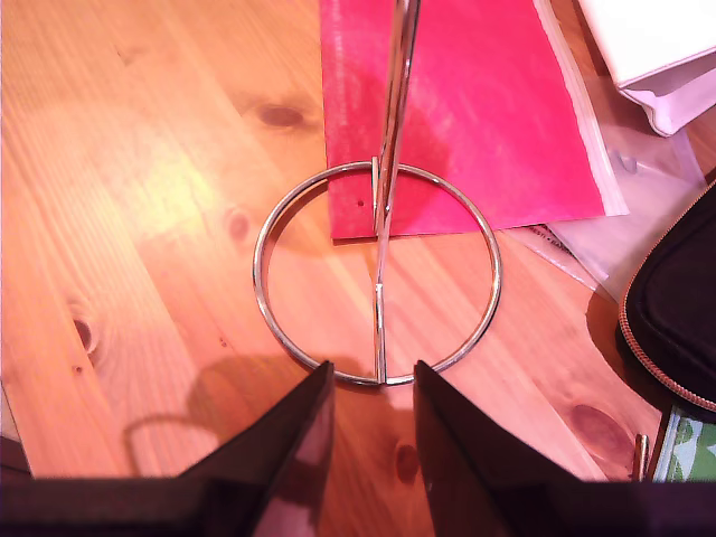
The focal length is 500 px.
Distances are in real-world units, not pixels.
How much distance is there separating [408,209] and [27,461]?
231mm

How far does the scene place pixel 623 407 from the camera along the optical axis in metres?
0.248

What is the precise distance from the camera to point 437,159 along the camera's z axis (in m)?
0.307

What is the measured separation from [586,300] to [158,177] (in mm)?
256

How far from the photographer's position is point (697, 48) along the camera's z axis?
259 millimetres

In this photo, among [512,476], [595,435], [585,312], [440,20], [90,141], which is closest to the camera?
[512,476]

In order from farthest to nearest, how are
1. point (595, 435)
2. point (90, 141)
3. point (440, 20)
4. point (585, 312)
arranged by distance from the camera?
point (440, 20) > point (90, 141) > point (585, 312) > point (595, 435)

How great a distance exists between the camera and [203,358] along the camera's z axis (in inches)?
10.21

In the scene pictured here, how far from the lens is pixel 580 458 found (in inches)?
9.40

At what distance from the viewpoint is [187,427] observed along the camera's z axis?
0.804 ft

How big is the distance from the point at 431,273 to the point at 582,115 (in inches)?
5.81

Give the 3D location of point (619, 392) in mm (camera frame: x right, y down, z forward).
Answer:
(125, 60, 251)

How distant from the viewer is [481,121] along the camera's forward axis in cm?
31.8

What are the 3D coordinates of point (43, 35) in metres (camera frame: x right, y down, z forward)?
(-0.229, -0.168, 0.359)

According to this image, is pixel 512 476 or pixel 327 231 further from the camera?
pixel 327 231

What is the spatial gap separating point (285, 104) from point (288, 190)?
0.220 feet

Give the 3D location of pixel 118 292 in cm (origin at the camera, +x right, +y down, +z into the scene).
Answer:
(-13.4, 1.1, 27.5)

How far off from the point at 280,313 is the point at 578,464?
0.536ft

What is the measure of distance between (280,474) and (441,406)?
37 mm

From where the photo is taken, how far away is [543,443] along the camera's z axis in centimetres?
24.1

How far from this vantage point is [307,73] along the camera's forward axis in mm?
343

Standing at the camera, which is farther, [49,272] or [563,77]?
[563,77]

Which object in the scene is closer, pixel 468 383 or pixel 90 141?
pixel 468 383
